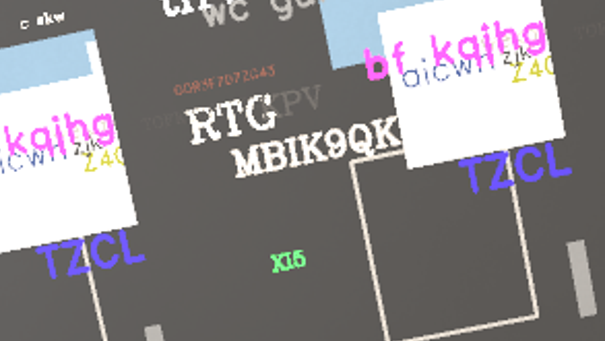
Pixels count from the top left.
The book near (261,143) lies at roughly 13.2 cm from the camera.
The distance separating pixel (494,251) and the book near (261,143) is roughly 4.3 cm.
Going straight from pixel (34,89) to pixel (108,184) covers 2.0 cm.
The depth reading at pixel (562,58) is 13.1 cm.
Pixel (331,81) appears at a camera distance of 13.1 cm.
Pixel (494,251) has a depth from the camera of 13.5 cm.
